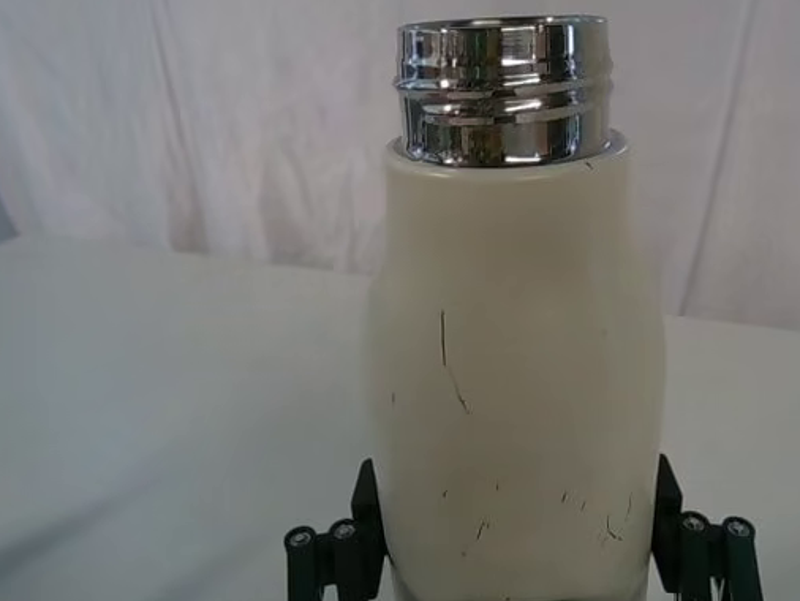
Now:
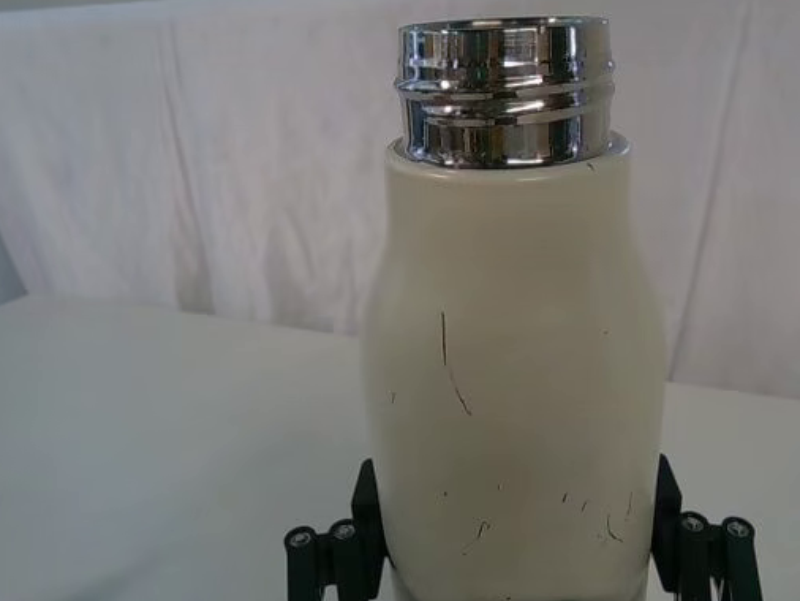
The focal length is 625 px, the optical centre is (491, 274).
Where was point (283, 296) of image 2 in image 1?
[280, 235]
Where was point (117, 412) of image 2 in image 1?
[112, 344]
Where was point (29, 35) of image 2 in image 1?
out of view
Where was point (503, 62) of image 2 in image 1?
moved
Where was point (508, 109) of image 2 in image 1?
moved
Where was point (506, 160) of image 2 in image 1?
moved
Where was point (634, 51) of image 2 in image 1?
out of view
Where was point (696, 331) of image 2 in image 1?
[706, 262]
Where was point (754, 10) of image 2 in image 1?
out of view
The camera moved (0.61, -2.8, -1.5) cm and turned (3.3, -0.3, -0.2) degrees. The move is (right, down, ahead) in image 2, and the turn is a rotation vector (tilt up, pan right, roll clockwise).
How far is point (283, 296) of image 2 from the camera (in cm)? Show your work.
Match in image 1: (280, 235)
Lens distortion: small
Without the rotation = (280, 235) rotated by (-3.3, 0.3, 0.2) degrees = (284, 270)
Shift in y = 270 − 296 = -26 px
Pixels from centre = 270 − 274 = -4 px
Depth = (focal length × move down − pixels from centre × move ahead) ÷ shift = (625 × (-2.8) − (-4) × (-1.5)) ÷ (-26) = (-1750 − 6) ÷ (-26) = -1756 ÷ (-26) = 67.5 cm
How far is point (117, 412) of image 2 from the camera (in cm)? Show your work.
Match in image 1: (112, 344)
Lens distortion: small
Without the rotation = (112, 344) rotated by (-3.3, 0.3, 0.2) degrees = (113, 379)
Shift in y = 379 − 412 = -33 px
Pixels from centre = 379 − 274 = 105 px
Depth = (focal length × move down − pixels from centre × move ahead) ÷ shift = (625 × (-2.8) − 105 × (-1.5)) ÷ (-33) = (-1750 − (-157.5)) ÷ (-33) = -1592.5 ÷ (-33) = 48.3 cm
